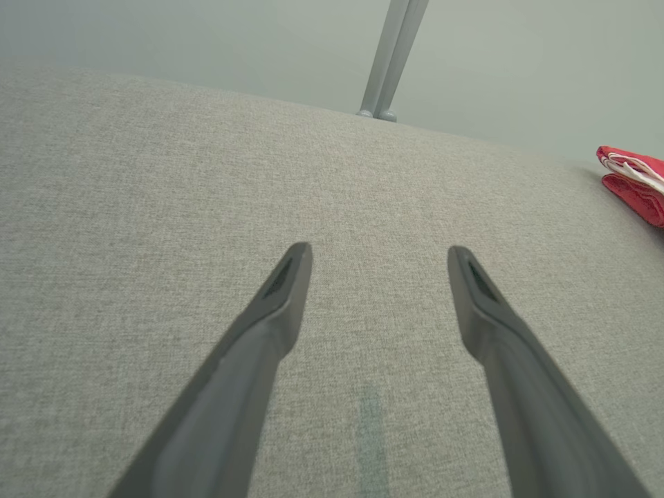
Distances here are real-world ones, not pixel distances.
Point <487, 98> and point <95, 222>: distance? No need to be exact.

74 cm

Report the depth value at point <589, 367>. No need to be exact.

Point <589, 367> sits about 18 cm away.

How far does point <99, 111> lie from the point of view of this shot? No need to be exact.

It's 24 cm away.

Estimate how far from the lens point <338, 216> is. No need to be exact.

Approximately 22 cm.

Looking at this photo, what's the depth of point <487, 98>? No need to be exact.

Somewhere near 67 cm.

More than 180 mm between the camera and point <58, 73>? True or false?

true

